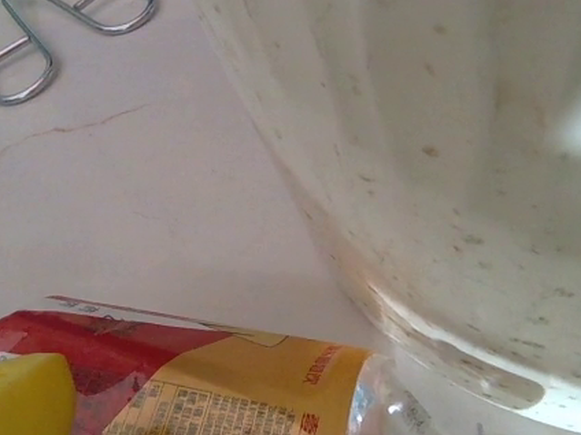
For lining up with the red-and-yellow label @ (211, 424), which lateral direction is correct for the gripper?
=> Left
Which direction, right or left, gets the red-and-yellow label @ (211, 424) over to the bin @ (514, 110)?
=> Right
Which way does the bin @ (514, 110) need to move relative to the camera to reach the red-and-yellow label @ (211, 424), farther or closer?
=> Farther
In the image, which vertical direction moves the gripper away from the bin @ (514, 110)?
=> Down
